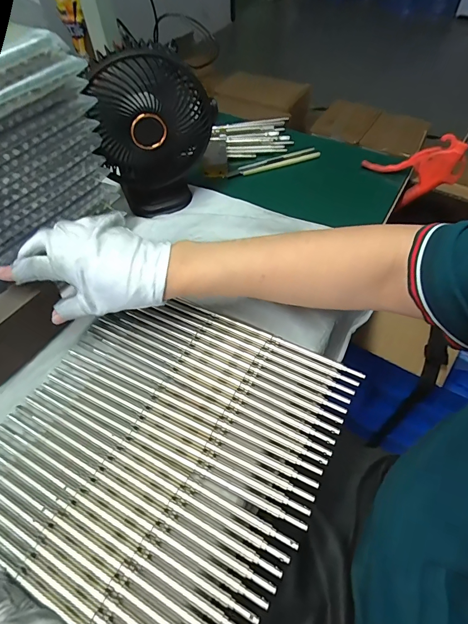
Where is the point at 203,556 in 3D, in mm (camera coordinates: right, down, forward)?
(-22, 174, 257)

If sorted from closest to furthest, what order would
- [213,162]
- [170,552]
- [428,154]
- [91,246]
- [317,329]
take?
1. [170,552]
2. [91,246]
3. [317,329]
4. [428,154]
5. [213,162]

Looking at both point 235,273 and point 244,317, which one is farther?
point 244,317

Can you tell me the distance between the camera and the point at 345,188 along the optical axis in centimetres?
54.7

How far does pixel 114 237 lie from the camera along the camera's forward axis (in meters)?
0.327

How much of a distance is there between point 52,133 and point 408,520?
1.339ft

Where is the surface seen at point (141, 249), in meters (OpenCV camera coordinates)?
(-0.084, -0.056, 0.326)

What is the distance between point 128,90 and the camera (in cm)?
42.0

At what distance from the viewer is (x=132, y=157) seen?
1.485ft

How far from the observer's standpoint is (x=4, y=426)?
32.6 cm

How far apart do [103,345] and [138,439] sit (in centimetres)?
11.1

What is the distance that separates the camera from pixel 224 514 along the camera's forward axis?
10.73 inches

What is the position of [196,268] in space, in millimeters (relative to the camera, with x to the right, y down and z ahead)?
(-33, -38, 320)

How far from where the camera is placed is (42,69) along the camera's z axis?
28.8 cm

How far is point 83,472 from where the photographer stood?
0.969 feet

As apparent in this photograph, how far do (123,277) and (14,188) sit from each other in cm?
13.1

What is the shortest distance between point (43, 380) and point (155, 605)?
216mm

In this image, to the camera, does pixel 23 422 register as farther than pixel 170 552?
Yes

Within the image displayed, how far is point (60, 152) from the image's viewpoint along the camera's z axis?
0.342m

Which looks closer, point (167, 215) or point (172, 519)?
point (172, 519)

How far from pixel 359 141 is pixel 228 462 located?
3.989 ft

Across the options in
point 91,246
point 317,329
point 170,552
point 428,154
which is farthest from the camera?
point 428,154

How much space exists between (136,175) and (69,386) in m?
0.277
